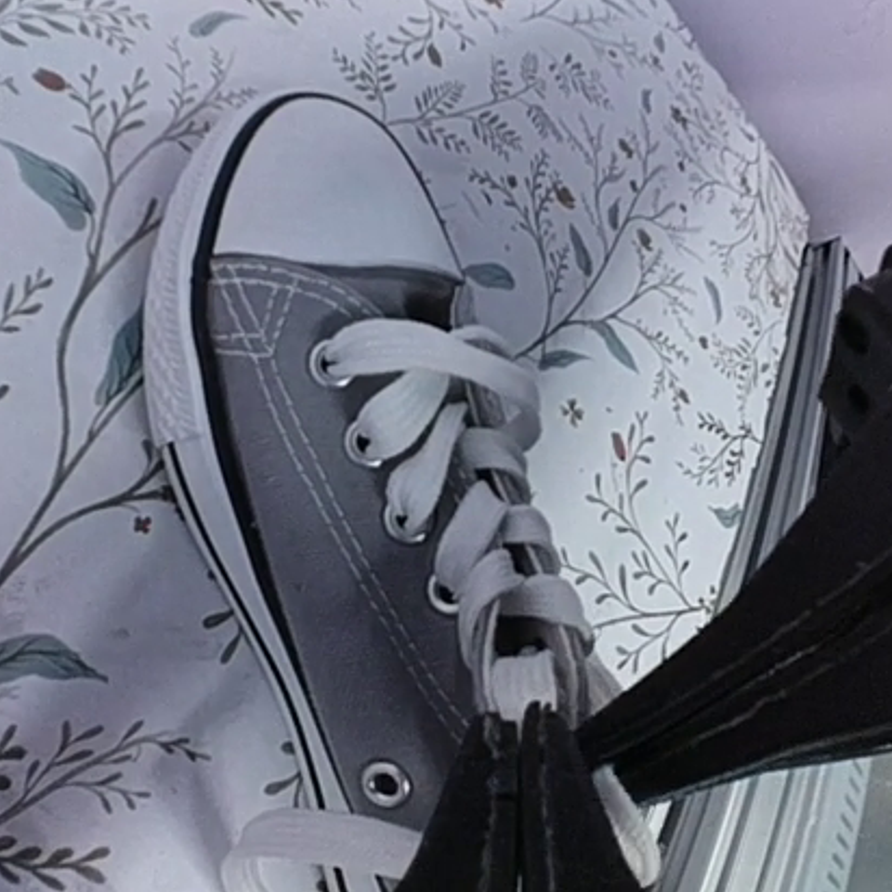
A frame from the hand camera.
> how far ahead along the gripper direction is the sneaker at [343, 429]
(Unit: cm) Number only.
5.3
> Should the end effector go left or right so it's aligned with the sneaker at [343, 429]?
left
